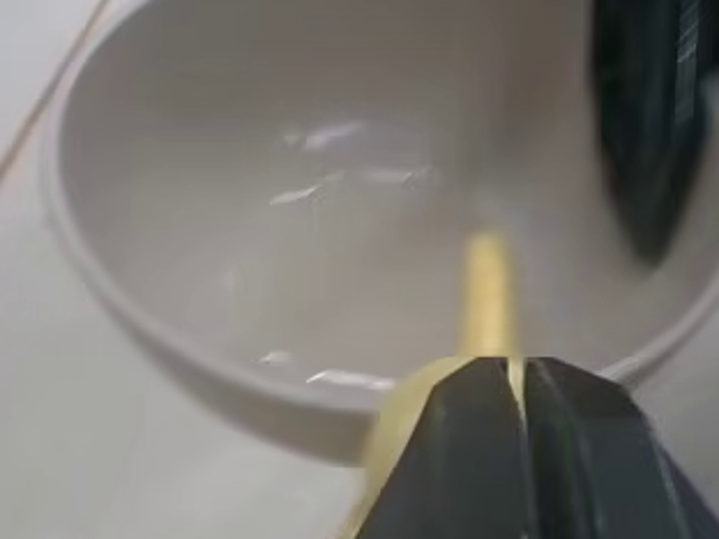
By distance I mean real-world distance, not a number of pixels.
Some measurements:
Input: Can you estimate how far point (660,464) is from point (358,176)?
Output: roughly 16.8 centimetres
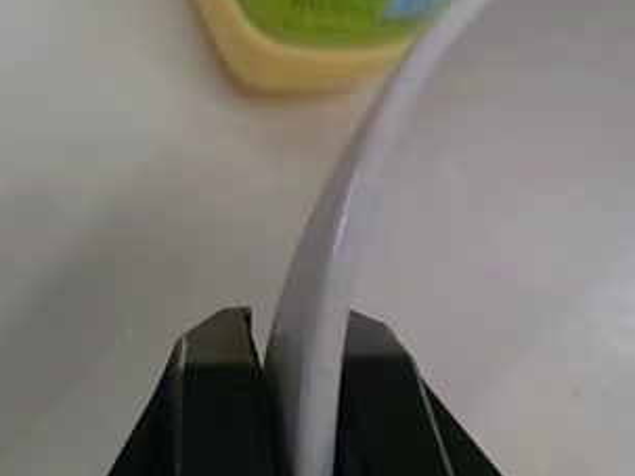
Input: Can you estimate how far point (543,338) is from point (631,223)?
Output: roughly 2.4 centimetres
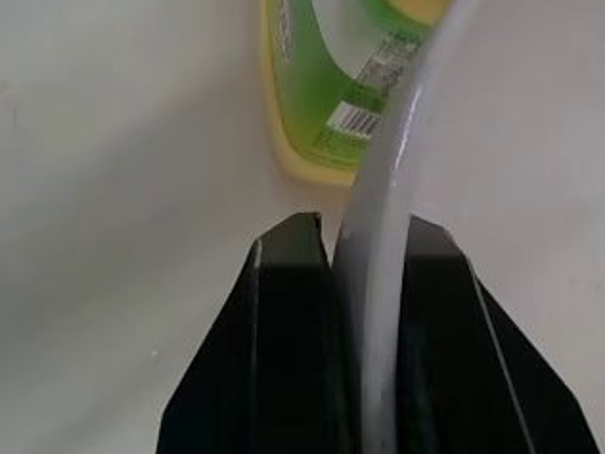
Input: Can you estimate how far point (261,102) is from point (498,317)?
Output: roughly 21.6 centimetres
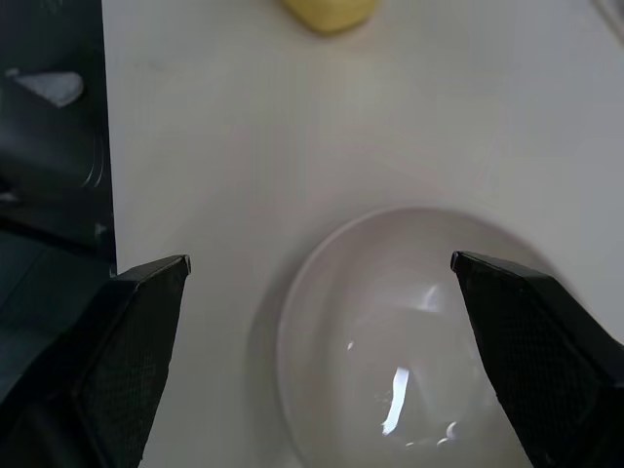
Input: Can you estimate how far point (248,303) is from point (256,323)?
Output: roughly 1.1 centimetres
